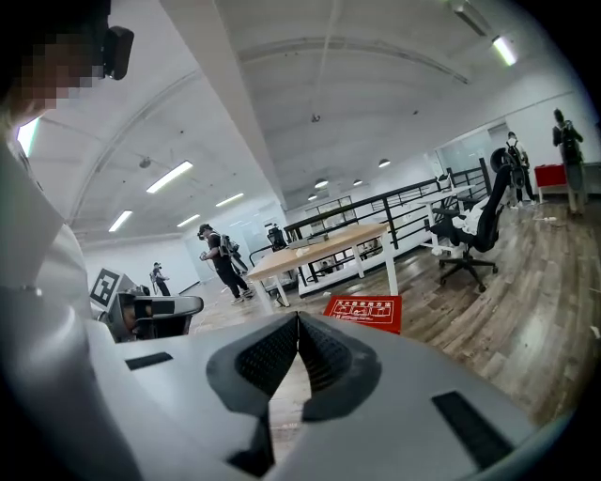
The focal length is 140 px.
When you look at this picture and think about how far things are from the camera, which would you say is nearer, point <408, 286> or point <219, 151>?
Point <408, 286> is closest.
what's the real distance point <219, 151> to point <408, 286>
My estimate is 4.71 m.
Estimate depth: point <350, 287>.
Close to 1.72 m.
